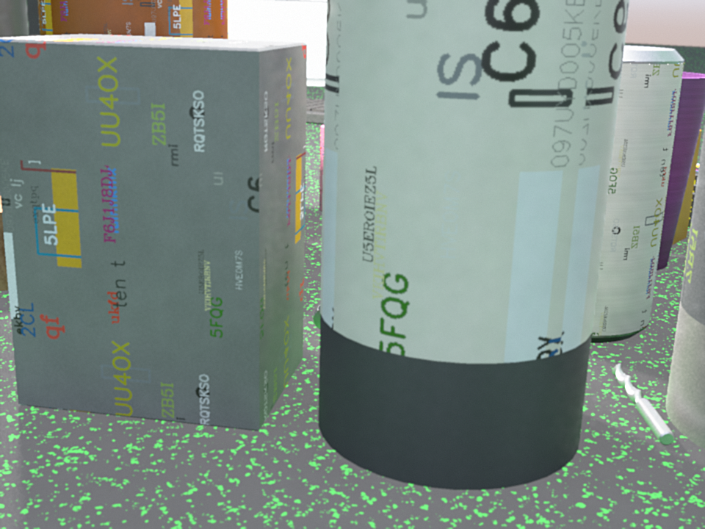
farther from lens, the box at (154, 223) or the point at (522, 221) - the box at (154, 223)
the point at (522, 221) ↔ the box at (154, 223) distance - 0.114 m
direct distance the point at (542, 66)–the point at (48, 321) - 0.177 m
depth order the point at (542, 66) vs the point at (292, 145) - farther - the point at (292, 145)
